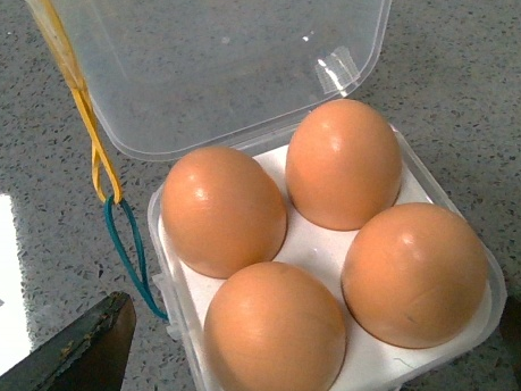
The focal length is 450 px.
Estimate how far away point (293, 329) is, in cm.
11.6
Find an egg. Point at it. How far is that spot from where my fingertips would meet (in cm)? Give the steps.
Where the fingertips would meet: pixel (309, 307), depth ≈ 10.0 cm
Egg: pixel (414, 267), depth ≈ 12.2 cm
Ahead = object depth − fingertip depth = 12.2 − 10.0 = 2.2 cm
Right of the fingertips ≈ 3.0 cm
Down from the fingertips ≈ -0.6 cm
Straight-line distance = √(ahead² + right² + down²) = √(2.2² + 3.0² + (-0.6)²) = 3.8 cm
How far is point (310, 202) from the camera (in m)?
0.15
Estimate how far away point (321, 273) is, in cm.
15.1
